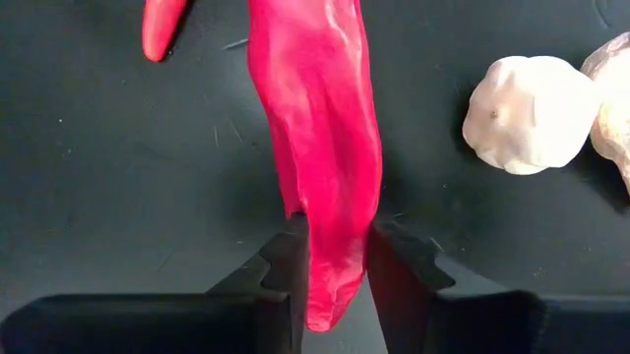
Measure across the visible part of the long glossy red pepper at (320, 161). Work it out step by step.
True size ≈ 3.4 cm
Edges: (277, 167), (380, 153)
Apparent size = √((380 − 277)² + (167 − 153)²) = 104 px
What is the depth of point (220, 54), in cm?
12.5
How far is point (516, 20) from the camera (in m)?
0.115
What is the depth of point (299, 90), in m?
0.092
